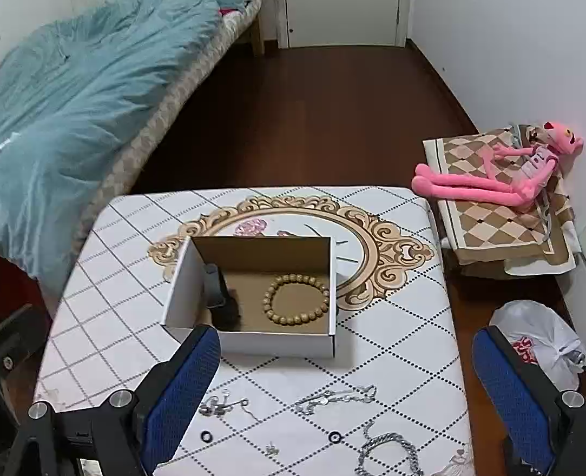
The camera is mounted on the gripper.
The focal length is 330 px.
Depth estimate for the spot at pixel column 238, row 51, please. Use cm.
Roughly 215.9 centimeters from the viewpoint.

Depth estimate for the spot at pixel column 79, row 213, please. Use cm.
Roughly 52.2 centimeters from the viewpoint.

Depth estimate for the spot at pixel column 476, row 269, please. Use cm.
Roughly 74.8 centimeters from the viewpoint.

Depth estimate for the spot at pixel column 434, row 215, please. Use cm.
Roughly 82.8 centimeters from the viewpoint.

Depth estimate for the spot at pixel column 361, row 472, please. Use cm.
Roughly 26.7 centimeters from the viewpoint.

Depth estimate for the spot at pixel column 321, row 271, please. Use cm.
Roughly 41.8 centimeters from the viewpoint.

